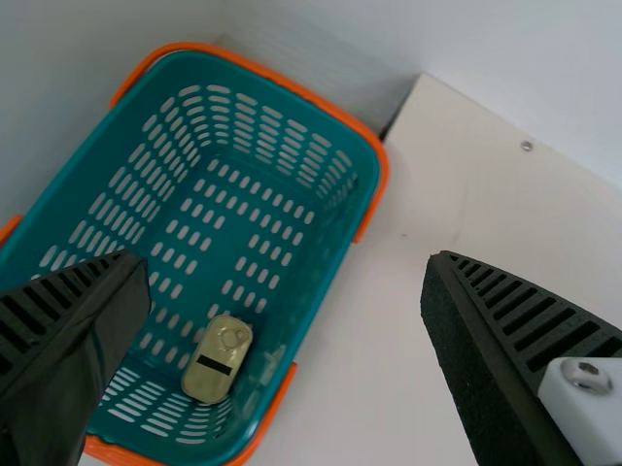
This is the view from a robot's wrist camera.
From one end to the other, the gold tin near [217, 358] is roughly 103 mm.
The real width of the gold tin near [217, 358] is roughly 55 mm.
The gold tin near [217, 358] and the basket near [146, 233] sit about 192 mm from each other.
